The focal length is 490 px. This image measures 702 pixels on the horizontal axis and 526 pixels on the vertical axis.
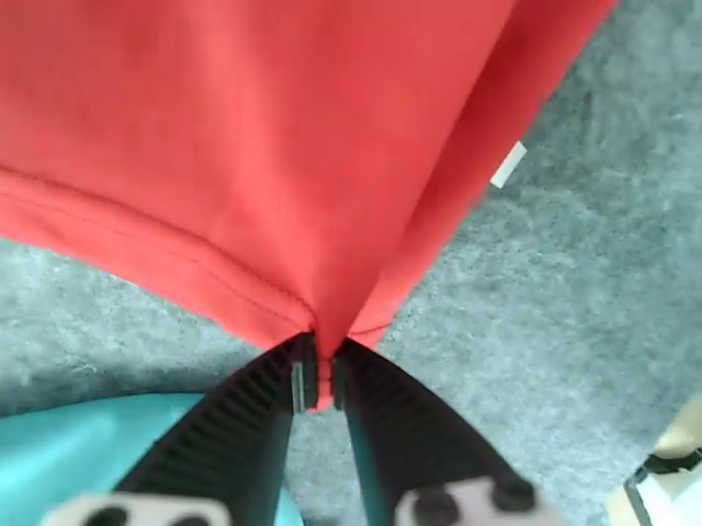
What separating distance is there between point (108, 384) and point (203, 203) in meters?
0.08

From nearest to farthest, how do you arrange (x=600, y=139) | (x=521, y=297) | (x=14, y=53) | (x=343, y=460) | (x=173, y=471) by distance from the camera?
1. (x=173, y=471)
2. (x=14, y=53)
3. (x=600, y=139)
4. (x=521, y=297)
5. (x=343, y=460)

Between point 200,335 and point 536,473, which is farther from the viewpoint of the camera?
point 536,473

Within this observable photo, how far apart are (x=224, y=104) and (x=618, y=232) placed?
5.33 inches

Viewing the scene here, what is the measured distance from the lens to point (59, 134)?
130 mm

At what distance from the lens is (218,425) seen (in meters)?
0.10

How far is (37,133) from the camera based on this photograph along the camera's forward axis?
130 millimetres

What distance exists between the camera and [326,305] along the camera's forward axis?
0.462 feet

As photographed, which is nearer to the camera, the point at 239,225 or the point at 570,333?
the point at 239,225

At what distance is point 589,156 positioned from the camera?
0.16m

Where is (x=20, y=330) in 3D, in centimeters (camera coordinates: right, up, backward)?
(-10.9, -2.2, -16.5)

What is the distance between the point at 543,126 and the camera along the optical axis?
0.499ft

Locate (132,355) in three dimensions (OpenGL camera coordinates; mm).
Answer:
(-76, -32, -173)

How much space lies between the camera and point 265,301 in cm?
14.9

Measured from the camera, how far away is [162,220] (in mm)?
145

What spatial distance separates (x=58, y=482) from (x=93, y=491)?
11 mm

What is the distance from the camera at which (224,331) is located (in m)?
0.17

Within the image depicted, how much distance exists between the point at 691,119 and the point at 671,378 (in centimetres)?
10.7

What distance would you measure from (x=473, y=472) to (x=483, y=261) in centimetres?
9.8

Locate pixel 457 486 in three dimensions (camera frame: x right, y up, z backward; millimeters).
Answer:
(17, -35, -79)

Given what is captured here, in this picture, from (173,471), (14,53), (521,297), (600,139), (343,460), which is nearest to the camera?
(173,471)

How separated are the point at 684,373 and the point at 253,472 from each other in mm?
193

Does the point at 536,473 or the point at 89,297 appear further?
the point at 536,473
